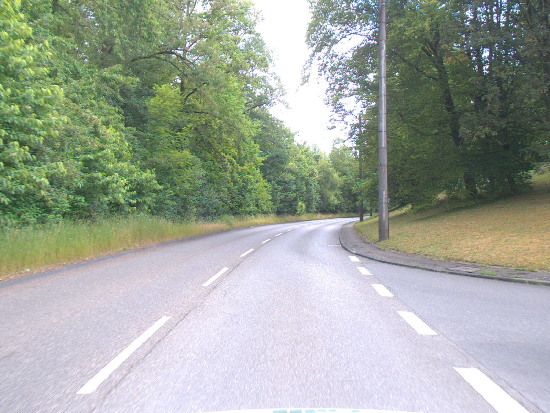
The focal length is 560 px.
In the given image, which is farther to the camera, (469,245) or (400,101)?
(400,101)

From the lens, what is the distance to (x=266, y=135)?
6138 cm

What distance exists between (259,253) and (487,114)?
11524 mm

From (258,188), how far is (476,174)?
26579mm

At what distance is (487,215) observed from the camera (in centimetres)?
2170

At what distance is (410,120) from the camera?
2643cm

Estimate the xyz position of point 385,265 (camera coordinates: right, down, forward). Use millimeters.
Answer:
(2965, 1499, 14798)

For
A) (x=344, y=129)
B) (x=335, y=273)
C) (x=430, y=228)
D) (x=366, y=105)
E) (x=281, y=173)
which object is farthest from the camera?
(x=281, y=173)

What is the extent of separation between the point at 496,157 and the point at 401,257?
46.6 ft

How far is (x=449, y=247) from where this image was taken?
16.1 metres

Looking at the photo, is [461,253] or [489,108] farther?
[489,108]

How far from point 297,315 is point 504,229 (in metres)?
11.6

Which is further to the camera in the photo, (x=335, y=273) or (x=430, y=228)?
(x=430, y=228)

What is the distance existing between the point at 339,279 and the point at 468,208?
1767 cm

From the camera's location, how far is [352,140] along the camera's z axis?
89.9 feet

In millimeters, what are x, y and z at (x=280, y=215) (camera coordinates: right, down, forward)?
(672, 1029, 65821)

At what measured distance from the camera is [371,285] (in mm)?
11176

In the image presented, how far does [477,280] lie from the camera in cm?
1188

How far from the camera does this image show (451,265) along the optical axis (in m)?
13.9

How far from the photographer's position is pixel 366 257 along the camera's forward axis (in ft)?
55.9

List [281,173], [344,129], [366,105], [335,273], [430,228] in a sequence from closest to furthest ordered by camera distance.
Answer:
1. [335,273]
2. [430,228]
3. [366,105]
4. [344,129]
5. [281,173]

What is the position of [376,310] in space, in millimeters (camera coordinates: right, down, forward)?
(1547, 1508, 8391)

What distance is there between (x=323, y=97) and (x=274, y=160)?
3380 cm
